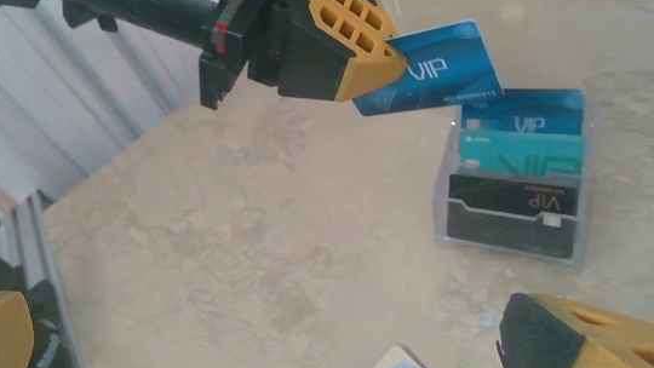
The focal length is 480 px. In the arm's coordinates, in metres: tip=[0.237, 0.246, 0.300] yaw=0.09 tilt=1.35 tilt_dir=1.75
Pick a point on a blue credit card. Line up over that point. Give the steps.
Blue credit card: pixel (451, 70)
Where the gripper would land: below the picture
Gap right in the picture ≈ 0.070 m
Gap up in the picture ≈ 0.164 m
Picture right, in the arm's axes = (cos(yaw), sin(yaw)) = (cos(0.09), sin(0.09)) = (0.996, 0.090)
Picture up, in the arm's axes = (-sin(yaw), cos(yaw)) = (-0.090, 0.996)
Move = gap right * picture right + gap up * picture up = 0.070 * (0.996, 0.090) + 0.164 * (-0.090, 0.996) = (0.055, 0.170) m
Goal = tip + move = (0.237, 0.246) + (0.055, 0.170) = (0.292, 0.416) m
Length of the move = sqrt(0.055^2 + 0.170^2) = 0.179 m
Already lined up (within 0.02 m)? 0.179 >= 0.02, so no
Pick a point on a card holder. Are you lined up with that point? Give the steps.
Card holder: pixel (499, 210)
Where the gripper would land: below the picture
Gap right in the picture ≈ 0.090 m
Gap up in the picture ≈ 0.198 m
Picture right, in the arm's axes = (cos(yaw), sin(yaw)) = (cos(0.09), sin(0.09)) = (0.996, 0.090)
Picture up, in the arm's axes = (-sin(yaw), cos(yaw)) = (-0.090, 0.996)
Move = gap right * picture right + gap up * picture up = 0.090 * (0.996, 0.090) + 0.198 * (-0.090, 0.996) = (0.072, 0.205) m
Goal = tip + move = (0.237, 0.246) + (0.072, 0.205) = (0.309, 0.451) m
Length of the move = sqrt(0.072^2 + 0.205^2) = 0.217 m
Lined up (within 0.02 m)? 0.217 >= 0.02, so no
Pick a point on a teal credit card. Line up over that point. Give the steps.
Teal credit card: pixel (515, 153)
Where the gripper would land: below the picture
Gap right in the picture ≈ 0.117 m
Gap up in the picture ≈ 0.234 m
Picture right, in the arm's axes = (cos(yaw), sin(yaw)) = (cos(0.09), sin(0.09)) = (0.996, 0.090)
Picture up, in the arm's axes = (-sin(yaw), cos(yaw)) = (-0.090, 0.996)
Move = gap right * picture right + gap up * picture up = 0.117 * (0.996, 0.090) + 0.234 * (-0.090, 0.996) = (0.095, 0.244) m
Goal = tip + move = (0.237, 0.246) + (0.095, 0.244) = (0.332, 0.490) m
Length of the move = sqrt(0.095^2 + 0.244^2) = 0.262 m
Already lined up (within 0.02 m)? 0.262 >= 0.02, so no
